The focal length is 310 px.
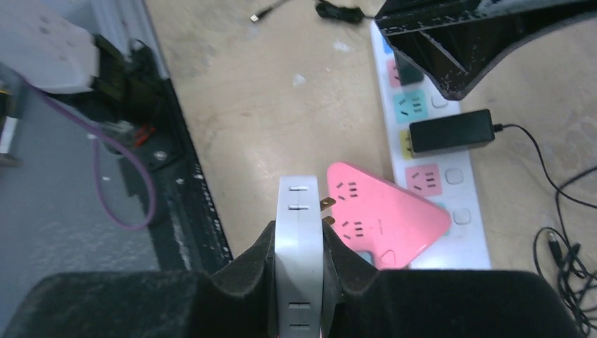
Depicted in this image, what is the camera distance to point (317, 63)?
0.41 m

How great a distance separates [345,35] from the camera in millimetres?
399

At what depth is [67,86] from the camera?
1.086ft

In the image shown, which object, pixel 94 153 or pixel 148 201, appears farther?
pixel 94 153

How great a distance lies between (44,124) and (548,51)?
75.7cm

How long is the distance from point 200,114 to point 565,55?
45.5 centimetres

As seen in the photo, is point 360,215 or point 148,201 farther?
point 148,201

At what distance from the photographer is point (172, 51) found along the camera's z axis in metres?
0.48

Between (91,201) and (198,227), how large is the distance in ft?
0.67

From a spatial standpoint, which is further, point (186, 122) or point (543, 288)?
point (186, 122)

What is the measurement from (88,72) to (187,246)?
245 mm

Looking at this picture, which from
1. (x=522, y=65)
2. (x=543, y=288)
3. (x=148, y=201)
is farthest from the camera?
(x=148, y=201)

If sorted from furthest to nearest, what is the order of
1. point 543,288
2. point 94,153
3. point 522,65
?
point 94,153 > point 522,65 > point 543,288

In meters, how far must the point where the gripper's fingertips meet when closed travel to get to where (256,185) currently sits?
0.27

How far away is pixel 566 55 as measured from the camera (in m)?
0.33

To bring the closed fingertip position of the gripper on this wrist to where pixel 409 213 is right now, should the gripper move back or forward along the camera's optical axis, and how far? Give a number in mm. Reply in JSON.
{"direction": "forward", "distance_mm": 149}

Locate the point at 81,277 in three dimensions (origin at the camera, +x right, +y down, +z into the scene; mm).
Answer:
(-25, 12, 34)

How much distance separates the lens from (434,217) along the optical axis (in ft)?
0.94

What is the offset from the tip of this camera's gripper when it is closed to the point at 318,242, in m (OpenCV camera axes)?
(0.007, -0.003, -0.044)

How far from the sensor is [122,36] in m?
0.50

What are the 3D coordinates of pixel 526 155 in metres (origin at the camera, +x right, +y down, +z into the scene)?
(0.241, -0.020, 0.328)

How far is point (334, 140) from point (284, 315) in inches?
11.91

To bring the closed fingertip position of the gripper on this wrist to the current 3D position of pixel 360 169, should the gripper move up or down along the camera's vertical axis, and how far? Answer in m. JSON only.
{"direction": "up", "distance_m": 0.030}

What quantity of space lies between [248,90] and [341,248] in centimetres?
37.1

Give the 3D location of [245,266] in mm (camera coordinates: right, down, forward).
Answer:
(-17, 26, 86)

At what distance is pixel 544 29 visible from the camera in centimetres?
12.2

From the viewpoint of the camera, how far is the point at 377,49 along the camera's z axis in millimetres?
355
